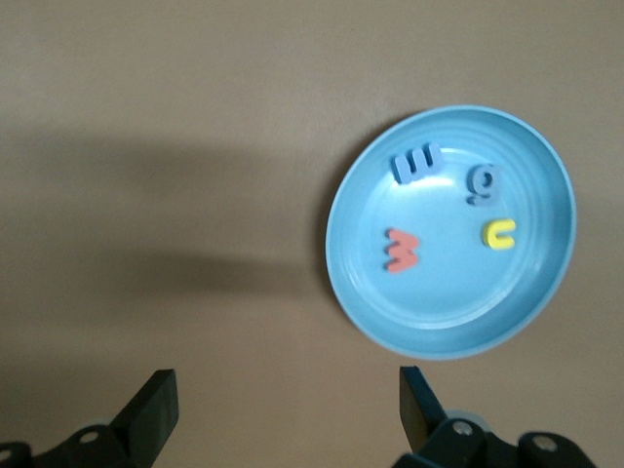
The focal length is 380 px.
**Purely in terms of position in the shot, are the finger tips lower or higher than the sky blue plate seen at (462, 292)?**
lower

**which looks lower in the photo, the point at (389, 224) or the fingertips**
the fingertips

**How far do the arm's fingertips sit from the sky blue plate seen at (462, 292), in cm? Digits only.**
20.0

